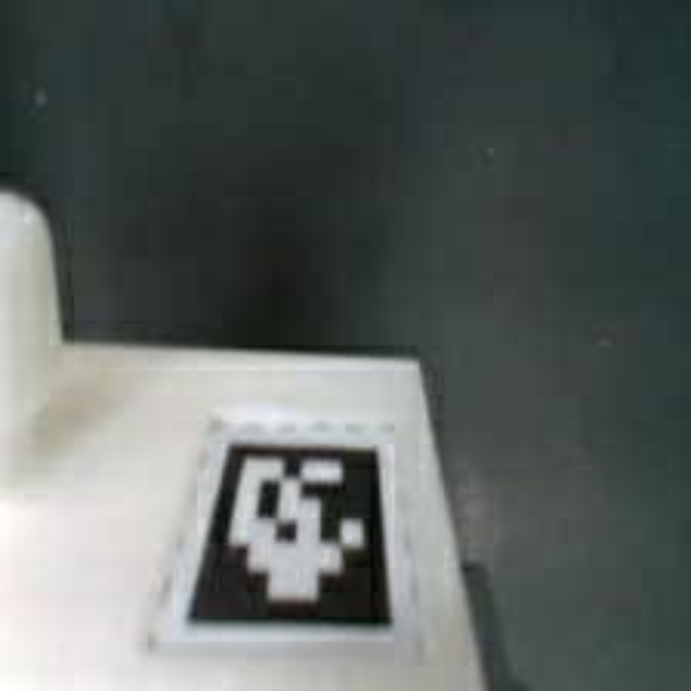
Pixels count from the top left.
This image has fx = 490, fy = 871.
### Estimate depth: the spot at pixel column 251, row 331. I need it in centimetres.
13.3 cm

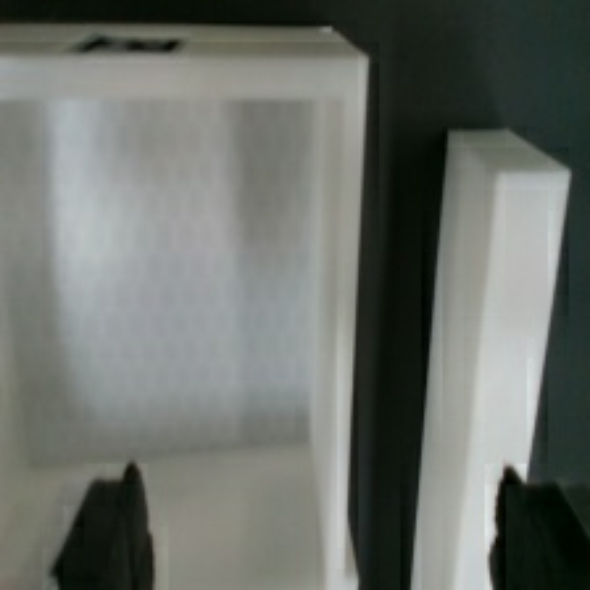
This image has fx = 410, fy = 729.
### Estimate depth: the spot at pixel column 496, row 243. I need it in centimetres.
11.2 cm

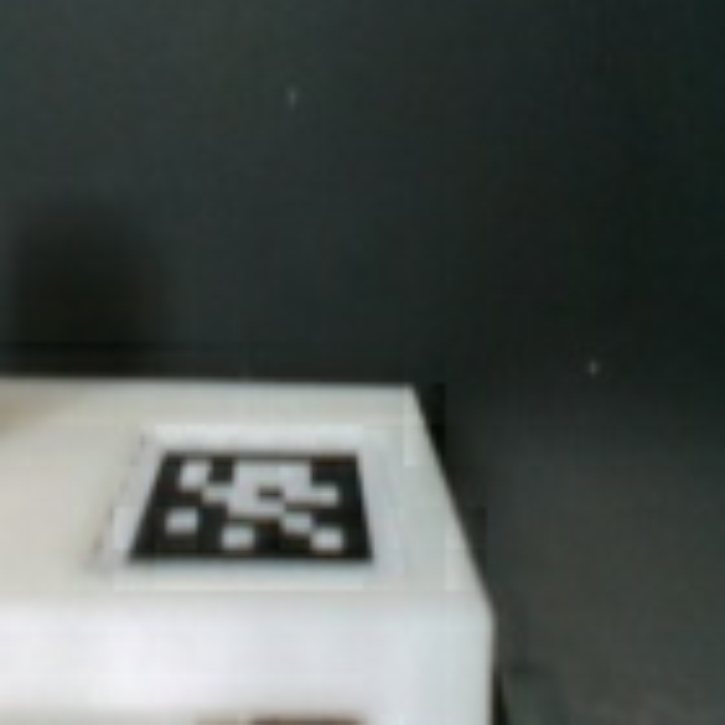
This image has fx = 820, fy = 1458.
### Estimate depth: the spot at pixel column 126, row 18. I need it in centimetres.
10.1 cm

